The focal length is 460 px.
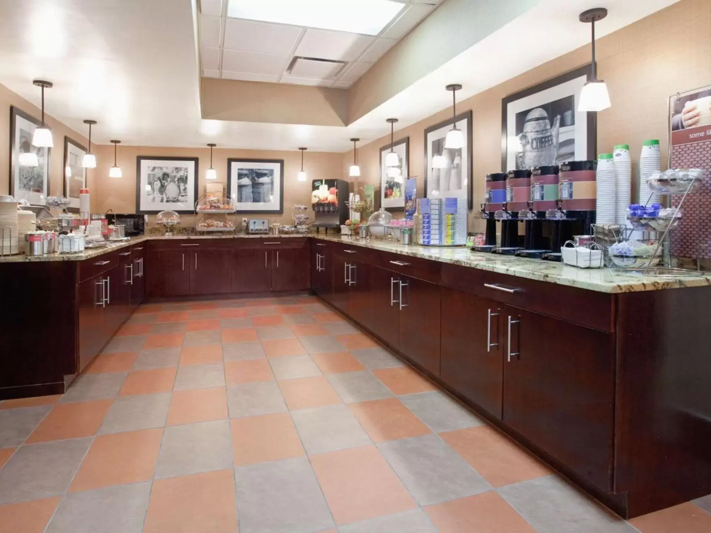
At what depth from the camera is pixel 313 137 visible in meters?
6.36

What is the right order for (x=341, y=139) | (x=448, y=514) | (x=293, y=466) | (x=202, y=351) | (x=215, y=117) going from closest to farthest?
(x=448, y=514) → (x=293, y=466) → (x=202, y=351) → (x=215, y=117) → (x=341, y=139)

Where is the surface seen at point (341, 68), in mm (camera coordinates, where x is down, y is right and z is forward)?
(-2110, -151, 4877)

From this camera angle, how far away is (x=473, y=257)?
290cm

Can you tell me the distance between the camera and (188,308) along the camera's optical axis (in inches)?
236

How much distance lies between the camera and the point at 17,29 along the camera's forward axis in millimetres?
2737

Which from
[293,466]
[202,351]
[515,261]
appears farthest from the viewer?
[202,351]

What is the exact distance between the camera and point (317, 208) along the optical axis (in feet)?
23.2

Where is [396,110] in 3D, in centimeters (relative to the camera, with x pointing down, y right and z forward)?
(-159, 41, 467)

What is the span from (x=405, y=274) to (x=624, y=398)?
1979 millimetres

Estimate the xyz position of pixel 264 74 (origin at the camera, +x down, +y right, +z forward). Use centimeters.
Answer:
(-214, -101, 507)

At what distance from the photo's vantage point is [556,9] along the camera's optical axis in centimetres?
241

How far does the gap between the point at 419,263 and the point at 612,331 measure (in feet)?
5.53

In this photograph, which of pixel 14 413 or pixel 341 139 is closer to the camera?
pixel 14 413

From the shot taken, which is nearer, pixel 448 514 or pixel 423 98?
pixel 448 514

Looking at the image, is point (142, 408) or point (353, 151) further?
point (353, 151)

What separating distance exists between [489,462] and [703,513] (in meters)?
0.81

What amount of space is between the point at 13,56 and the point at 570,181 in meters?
3.80

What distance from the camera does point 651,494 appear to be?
179cm

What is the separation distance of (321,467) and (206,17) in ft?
11.4

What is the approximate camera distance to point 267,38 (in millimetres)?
4058

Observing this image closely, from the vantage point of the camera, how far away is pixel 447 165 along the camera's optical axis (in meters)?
4.46

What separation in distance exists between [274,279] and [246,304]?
70 cm
